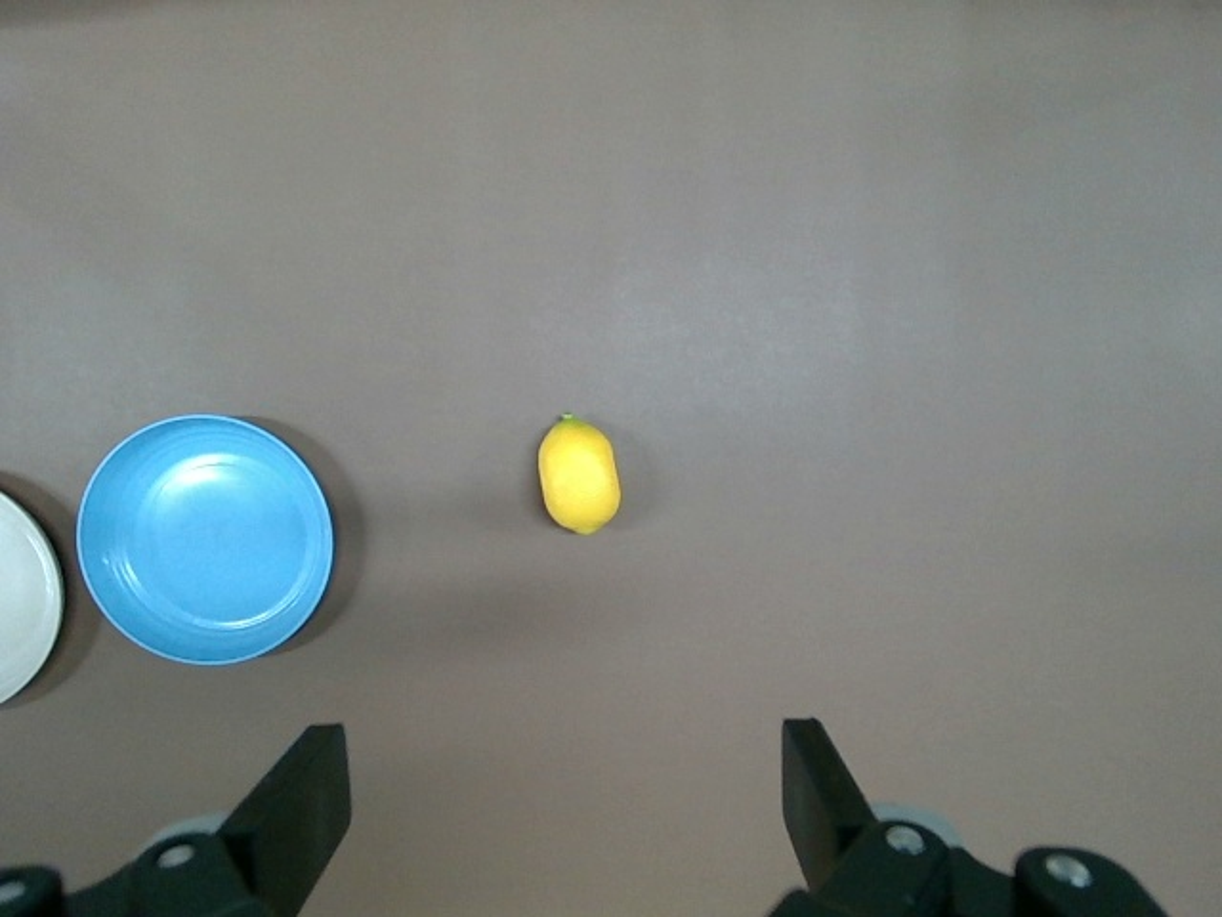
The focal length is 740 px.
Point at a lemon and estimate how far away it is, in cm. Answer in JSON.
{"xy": [579, 478], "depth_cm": 54.3}
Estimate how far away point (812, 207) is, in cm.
59.0
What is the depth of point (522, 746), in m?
0.615
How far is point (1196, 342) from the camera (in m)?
0.604
